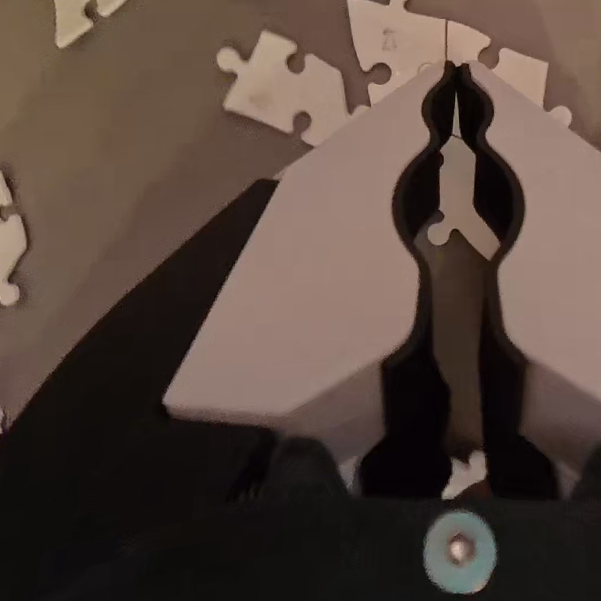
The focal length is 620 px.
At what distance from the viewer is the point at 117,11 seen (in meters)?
0.17

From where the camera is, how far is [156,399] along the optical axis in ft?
0.25

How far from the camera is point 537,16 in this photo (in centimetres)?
13.0

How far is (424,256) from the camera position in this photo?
159mm

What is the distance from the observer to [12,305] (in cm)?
21.1

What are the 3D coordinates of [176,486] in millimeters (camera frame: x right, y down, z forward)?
(-10, 16, 69)

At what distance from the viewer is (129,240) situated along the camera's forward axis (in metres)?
0.19

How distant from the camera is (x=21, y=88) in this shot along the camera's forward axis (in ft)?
0.62

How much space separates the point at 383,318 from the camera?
0.08 m

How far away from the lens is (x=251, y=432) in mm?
71
